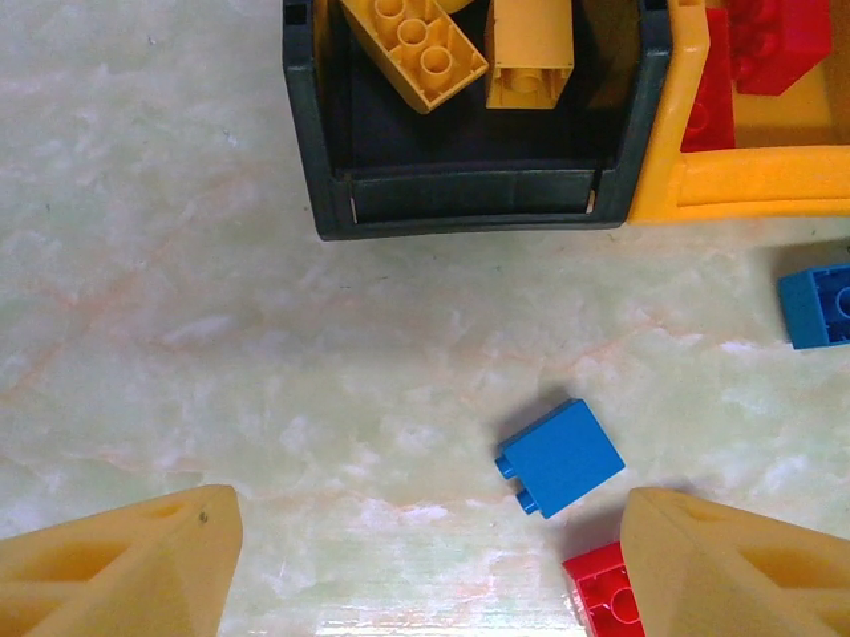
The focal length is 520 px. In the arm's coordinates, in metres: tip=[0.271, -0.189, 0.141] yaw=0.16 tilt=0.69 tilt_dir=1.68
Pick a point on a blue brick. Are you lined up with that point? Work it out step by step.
Blue brick: pixel (559, 455)
Spot straight below the gripper: (419, 441)
Gap right in the picture ≈ 0.055 m
Gap up in the picture ≈ -0.005 m
Picture right, in the arm's axes = (cos(yaw), sin(yaw)) = (cos(0.16), sin(0.16)) = (0.987, 0.159)
Picture up, in the arm's axes = (-sin(yaw), cos(yaw)) = (-0.159, 0.987)
Move = gap right · picture right + gap up · picture up = 0.055 · (0.987, 0.159) + (-0.005) · (-0.159, 0.987) = (0.055, 0.004) m
Target = tip + move = (0.271, -0.189) + (0.055, 0.004) = (0.326, -0.185) m
Length of the move = √(0.055² + 0.004²) = 0.055 m
Lined up (within 0.02 m)? 0.055 ≥ 0.02, so no
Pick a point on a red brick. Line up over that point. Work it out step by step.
Red brick: pixel (604, 597)
Spot straight below the gripper: (419, 441)
Gap right in the picture ≈ 0.069 m
Gap up in the picture ≈ -0.056 m
Picture right, in the arm's axes = (cos(yaw), sin(yaw)) = (cos(0.16), sin(0.16)) = (0.987, 0.159)
Picture up, in the arm's axes = (-sin(yaw), cos(yaw)) = (-0.159, 0.987)
Move = gap right · picture right + gap up · picture up = 0.069 · (0.987, 0.159) + (-0.056) · (-0.159, 0.987) = (0.077, -0.044) m
Target = tip + move = (0.271, -0.189) + (0.077, -0.044) = (0.348, -0.233) m
Length of the move = √(0.077² + (-0.044)²) = 0.089 m
Lined up already (within 0.02 m)? 0.089 ≥ 0.02, so no
